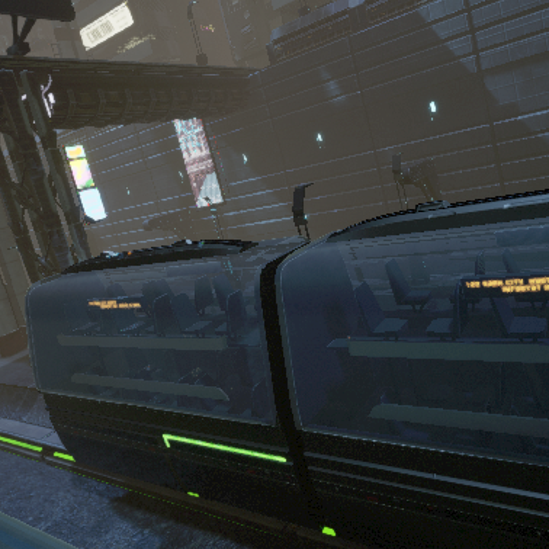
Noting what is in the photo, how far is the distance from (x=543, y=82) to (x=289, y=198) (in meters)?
14.8

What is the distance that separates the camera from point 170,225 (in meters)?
32.2

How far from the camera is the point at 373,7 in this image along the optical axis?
21.6 meters

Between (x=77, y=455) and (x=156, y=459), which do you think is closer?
(x=156, y=459)

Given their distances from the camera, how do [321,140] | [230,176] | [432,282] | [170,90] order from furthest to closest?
[230,176]
[321,140]
[170,90]
[432,282]

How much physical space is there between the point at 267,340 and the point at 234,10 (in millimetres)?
38740

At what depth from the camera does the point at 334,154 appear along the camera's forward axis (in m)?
25.3

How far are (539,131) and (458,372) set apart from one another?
1530 centimetres

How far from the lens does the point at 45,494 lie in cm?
1486

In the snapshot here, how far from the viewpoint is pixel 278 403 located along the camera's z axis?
8.11 meters

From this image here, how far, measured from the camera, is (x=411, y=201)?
918 inches

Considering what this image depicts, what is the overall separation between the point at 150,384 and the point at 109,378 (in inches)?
56.9

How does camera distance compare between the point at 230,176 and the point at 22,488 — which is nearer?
the point at 22,488

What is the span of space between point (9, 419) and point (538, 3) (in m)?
26.4

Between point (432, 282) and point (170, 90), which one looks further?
point (170, 90)

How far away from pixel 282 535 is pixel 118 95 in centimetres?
1781

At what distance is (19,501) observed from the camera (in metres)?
14.9

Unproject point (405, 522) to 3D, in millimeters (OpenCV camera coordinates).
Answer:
(2010, 3640, 7323)

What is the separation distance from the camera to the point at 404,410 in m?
6.82

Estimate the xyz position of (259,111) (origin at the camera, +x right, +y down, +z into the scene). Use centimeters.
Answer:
(-85, -988, 2697)

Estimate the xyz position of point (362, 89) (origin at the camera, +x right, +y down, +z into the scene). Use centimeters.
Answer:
(463, -976, 2298)

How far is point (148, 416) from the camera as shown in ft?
34.5

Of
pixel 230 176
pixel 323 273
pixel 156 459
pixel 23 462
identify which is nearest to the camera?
pixel 323 273
